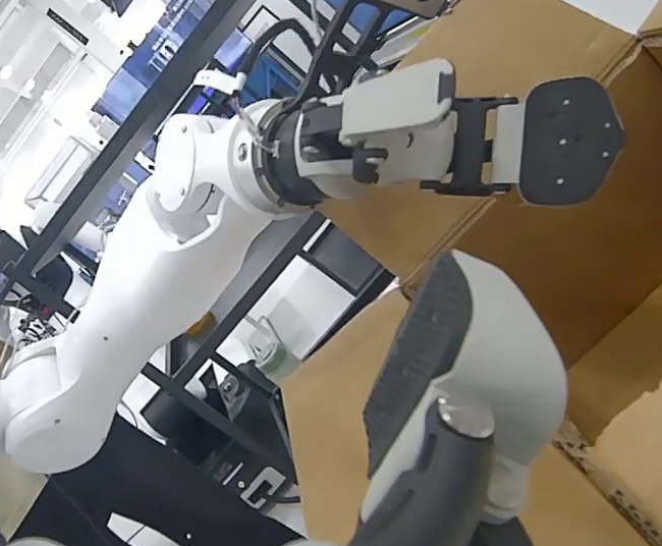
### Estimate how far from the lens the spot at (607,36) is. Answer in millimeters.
Roughly 374 mm from the viewpoint.

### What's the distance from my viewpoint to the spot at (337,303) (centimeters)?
It's roughly 224 cm from the lens.

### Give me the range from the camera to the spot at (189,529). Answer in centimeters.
I'd say 93 cm.

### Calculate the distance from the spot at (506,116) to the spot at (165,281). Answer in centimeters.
roughly 26 cm

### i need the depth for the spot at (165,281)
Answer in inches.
About 15 in.

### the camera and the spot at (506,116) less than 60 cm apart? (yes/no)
Yes

